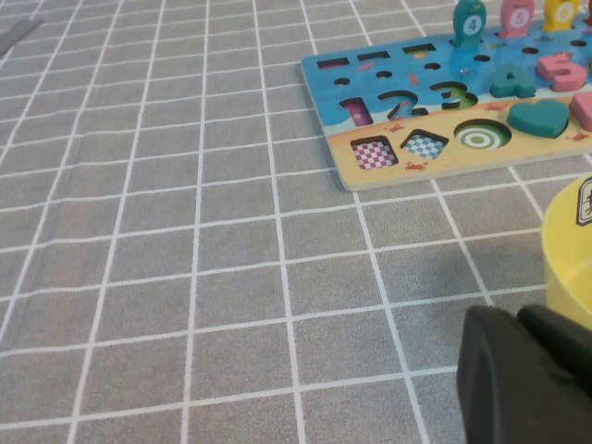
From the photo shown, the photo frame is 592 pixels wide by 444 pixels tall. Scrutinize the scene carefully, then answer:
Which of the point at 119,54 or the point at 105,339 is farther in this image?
the point at 119,54

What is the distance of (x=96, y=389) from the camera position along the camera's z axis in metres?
0.25

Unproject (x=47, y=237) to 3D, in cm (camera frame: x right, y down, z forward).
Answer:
(-14.8, 0.5, 33.5)

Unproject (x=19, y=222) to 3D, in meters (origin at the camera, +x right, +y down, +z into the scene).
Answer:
(-0.170, -0.004, 0.348)

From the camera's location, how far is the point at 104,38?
1.787 ft

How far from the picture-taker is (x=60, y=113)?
44.5 cm

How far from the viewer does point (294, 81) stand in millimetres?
449

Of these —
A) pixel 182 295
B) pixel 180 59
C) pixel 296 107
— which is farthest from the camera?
pixel 180 59

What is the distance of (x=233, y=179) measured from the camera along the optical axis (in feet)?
1.18

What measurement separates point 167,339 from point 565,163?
0.25 m

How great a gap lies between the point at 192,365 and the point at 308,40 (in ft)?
1.12

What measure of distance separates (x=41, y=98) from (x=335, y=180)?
272 millimetres

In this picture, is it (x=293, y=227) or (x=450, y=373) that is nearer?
(x=450, y=373)

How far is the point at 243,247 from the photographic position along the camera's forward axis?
0.31 m

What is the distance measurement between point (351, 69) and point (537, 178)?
17.8cm

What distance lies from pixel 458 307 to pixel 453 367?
3.4 centimetres

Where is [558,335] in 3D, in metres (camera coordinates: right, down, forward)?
(0.045, 0.019, 0.098)

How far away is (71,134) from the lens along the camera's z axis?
16.51 inches

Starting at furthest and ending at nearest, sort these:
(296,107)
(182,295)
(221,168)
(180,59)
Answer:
(180,59) > (296,107) > (221,168) > (182,295)

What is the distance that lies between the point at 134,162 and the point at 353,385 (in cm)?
22.7

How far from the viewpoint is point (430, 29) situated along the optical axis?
0.50m

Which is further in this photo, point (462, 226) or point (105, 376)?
point (462, 226)

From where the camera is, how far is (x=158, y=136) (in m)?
0.41
